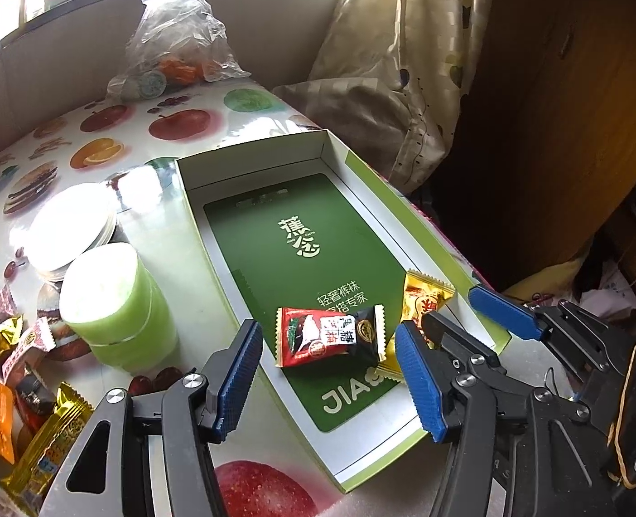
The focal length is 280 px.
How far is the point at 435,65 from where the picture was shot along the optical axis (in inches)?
17.53

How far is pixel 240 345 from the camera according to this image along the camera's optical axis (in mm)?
99

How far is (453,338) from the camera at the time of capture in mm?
132

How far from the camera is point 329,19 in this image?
1.655 feet

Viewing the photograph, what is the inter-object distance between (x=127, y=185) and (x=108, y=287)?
0.562ft

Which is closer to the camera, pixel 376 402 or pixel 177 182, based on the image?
pixel 376 402

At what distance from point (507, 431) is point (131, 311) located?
0.15 meters

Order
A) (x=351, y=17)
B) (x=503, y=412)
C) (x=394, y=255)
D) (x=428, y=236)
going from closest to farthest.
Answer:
(x=503, y=412) < (x=428, y=236) < (x=394, y=255) < (x=351, y=17)

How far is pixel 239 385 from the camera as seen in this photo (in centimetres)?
8.6

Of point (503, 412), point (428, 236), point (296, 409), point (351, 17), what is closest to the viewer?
point (503, 412)

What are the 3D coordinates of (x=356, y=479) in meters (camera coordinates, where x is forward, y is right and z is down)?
(0.101, 0.017, 0.105)

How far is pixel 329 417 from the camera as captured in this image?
0.14m

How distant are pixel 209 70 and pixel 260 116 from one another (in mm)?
132

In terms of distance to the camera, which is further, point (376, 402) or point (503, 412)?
point (376, 402)

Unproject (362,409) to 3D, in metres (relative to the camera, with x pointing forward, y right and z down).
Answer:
(0.148, 0.026, 0.090)

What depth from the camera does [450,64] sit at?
1.423ft

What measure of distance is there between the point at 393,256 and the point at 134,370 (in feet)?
0.66

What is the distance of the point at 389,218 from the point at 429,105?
1.396 ft

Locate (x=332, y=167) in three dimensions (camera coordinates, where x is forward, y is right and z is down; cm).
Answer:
(26.7, 1.4, -9.0)

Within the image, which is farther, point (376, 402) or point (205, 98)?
point (205, 98)

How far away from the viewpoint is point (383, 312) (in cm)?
17.2

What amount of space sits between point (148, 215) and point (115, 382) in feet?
0.45

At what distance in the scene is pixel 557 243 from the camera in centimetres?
60.7
